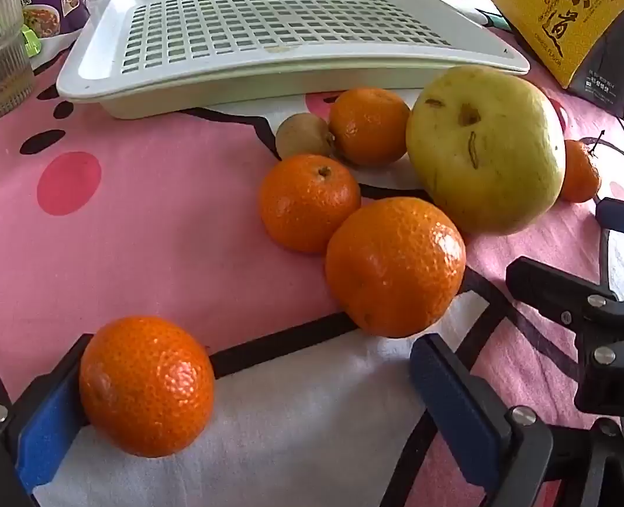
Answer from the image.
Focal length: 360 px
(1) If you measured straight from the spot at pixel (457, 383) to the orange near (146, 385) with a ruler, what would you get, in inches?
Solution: roughly 3.0 in
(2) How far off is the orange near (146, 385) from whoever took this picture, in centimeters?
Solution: roughly 7.3 cm
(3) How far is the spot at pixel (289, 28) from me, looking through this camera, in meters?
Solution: roughly 0.232 m
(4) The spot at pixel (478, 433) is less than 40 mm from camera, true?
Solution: no
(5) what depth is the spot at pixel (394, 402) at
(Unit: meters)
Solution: roughly 0.108 m
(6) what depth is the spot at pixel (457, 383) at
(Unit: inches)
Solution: roughly 3.4 in
